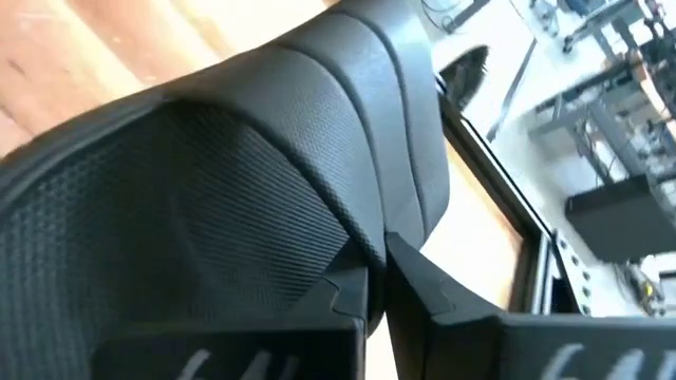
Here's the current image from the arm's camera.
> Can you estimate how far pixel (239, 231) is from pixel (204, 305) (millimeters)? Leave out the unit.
27
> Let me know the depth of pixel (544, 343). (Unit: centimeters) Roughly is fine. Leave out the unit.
4
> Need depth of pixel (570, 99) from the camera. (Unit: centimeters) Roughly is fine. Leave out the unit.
291
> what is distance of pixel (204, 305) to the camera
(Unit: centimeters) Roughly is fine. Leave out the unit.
11
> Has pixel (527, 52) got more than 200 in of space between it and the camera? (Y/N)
N.
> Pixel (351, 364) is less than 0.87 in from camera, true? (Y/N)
N.
